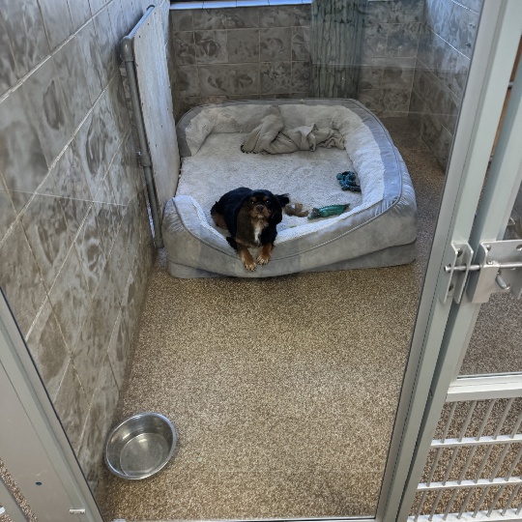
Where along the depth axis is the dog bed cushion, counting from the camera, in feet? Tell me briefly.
9.9 ft.

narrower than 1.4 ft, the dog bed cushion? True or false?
False

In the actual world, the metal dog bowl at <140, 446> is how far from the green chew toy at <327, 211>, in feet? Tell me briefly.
Approximately 3.8 ft.

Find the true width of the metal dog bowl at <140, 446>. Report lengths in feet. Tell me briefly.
0.7 ft or so.

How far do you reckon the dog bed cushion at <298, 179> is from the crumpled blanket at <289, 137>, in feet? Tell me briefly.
Looks like 0.9 ft.

